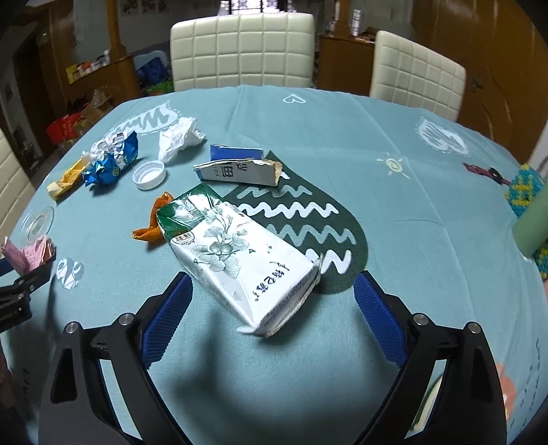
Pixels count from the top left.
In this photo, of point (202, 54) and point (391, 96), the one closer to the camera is point (202, 54).
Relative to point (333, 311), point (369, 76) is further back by 127.8 centimeters.
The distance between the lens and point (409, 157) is 26.1 centimeters.
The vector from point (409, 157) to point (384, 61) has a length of 43.4 centimeters.
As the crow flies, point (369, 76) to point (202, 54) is 161.3 centimeters.
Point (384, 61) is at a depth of 43.8 centimeters.
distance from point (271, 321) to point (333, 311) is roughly 5.9 centimeters
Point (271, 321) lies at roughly 9.9 centimeters from the camera.
